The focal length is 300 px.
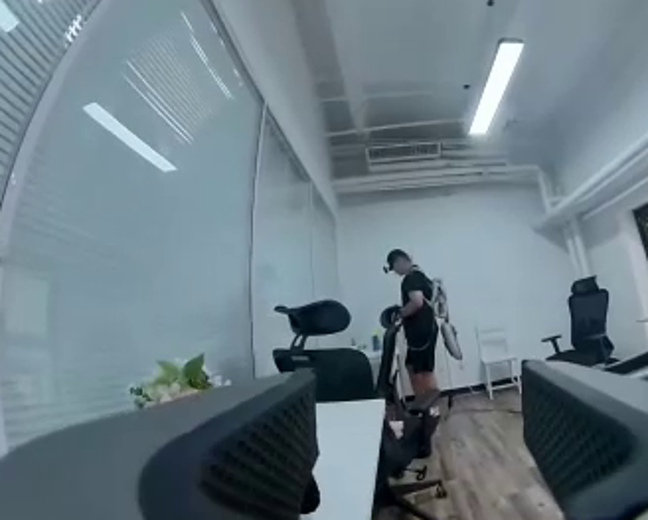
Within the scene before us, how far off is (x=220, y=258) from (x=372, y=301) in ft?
8.53

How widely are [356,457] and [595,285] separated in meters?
2.88

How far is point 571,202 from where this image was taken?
8.242ft

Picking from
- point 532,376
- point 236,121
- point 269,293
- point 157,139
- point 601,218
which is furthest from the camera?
point 601,218

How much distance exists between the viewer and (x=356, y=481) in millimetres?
451

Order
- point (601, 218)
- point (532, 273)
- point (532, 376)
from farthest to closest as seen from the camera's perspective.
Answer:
point (532, 273)
point (601, 218)
point (532, 376)

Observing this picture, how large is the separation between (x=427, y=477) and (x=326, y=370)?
1.23m

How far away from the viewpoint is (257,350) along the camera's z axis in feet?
4.83

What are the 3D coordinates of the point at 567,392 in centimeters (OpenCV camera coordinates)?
(5.7, 3.6, 5.6)

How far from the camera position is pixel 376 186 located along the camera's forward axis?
12.194ft

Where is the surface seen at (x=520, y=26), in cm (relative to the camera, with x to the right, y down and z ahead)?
(155.7, -199.4, 166.2)

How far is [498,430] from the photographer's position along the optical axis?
2.02 metres

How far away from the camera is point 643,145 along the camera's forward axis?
137.6cm

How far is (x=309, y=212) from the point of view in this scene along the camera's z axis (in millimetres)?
2695

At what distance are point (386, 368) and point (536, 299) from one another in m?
2.55

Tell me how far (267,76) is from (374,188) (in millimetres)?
2246

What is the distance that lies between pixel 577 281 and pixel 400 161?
2.52 meters

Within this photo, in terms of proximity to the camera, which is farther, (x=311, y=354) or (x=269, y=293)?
(x=269, y=293)

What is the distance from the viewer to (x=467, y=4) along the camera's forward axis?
1744 millimetres

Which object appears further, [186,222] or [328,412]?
[186,222]

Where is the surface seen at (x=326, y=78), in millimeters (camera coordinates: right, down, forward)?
(-57, -1948, 2902)

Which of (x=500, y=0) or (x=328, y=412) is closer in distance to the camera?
(x=328, y=412)

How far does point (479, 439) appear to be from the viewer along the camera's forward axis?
1.96 meters
